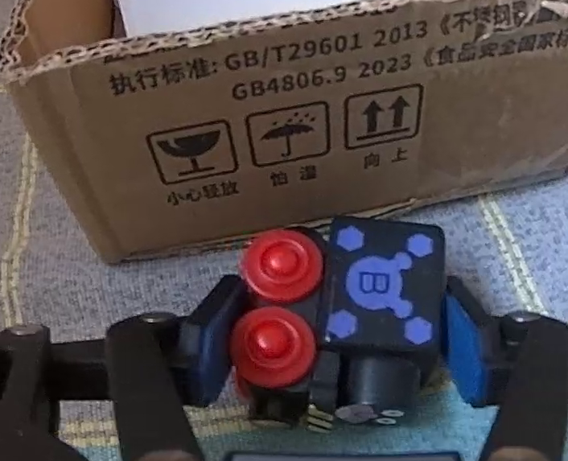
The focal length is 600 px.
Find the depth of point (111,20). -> 21.2 cm
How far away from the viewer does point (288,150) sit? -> 14.9 cm
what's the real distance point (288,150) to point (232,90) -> 2.5 cm
